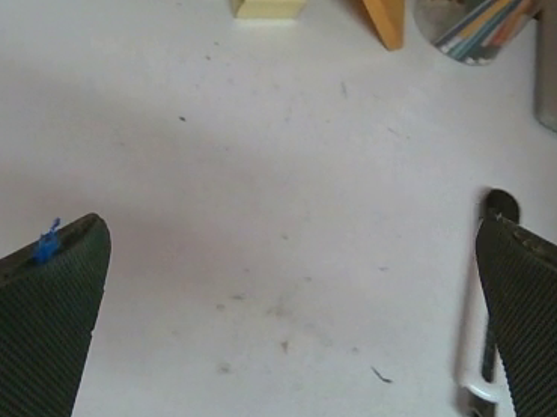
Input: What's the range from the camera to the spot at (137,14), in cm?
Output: 39.7cm
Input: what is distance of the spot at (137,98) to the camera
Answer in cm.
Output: 36.2cm
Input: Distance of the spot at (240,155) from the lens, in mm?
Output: 366mm
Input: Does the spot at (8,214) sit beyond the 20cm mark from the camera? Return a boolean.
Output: true
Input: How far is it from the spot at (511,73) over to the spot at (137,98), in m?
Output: 0.328m
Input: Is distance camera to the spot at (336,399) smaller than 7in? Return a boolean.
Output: false
